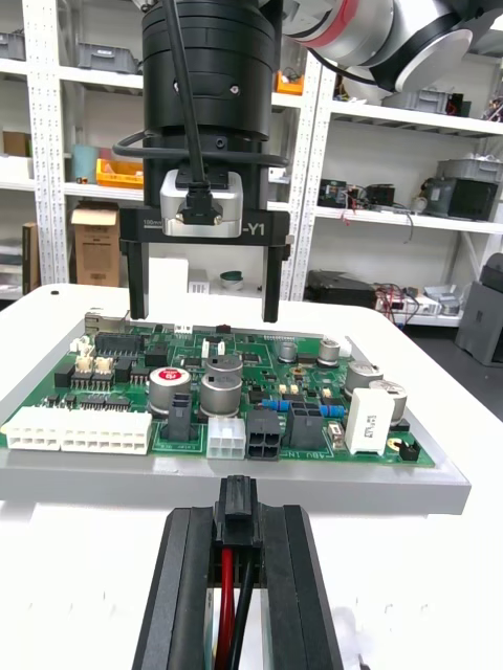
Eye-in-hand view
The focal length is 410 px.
- point (106, 238) observed depth: 254.0cm
- point (434, 235) distance to camera: 307.6cm
- point (99, 642) depth (from camera): 19.6cm
- point (314, 433) observed depth: 17.7cm
